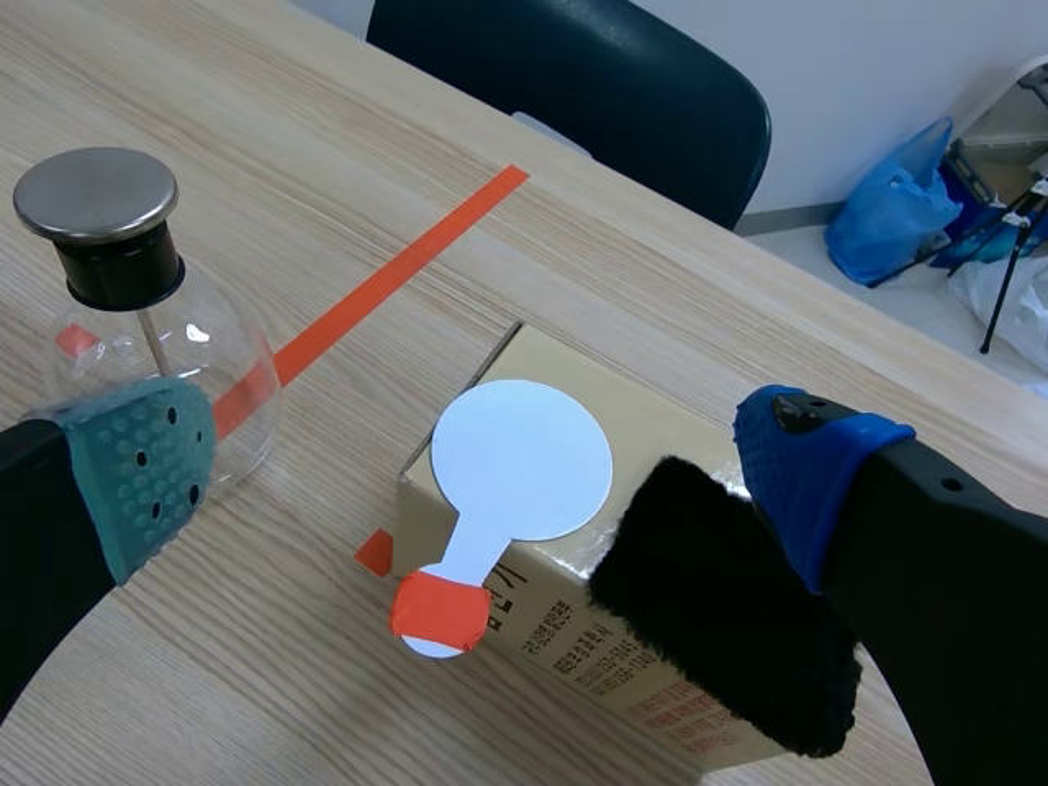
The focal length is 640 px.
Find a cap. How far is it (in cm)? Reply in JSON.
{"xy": [103, 203], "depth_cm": 22.6}
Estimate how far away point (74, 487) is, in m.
0.079
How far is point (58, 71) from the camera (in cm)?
51.1
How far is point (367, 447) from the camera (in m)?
0.363
